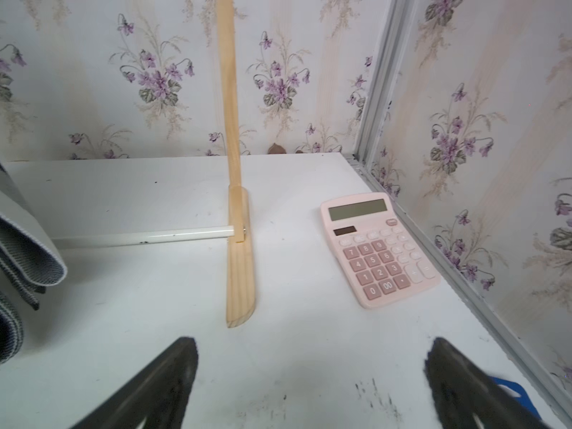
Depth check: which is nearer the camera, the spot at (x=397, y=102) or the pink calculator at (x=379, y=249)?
the pink calculator at (x=379, y=249)

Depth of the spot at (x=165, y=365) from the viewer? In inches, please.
roughly 3.3 inches

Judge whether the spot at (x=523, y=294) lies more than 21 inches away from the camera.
nope

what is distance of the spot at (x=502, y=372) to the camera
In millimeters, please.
roughly 211 millimeters

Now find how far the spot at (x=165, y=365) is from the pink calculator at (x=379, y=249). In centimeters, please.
roughly 26.8 centimeters

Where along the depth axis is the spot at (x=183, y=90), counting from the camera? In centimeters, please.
roughly 45.9 centimeters

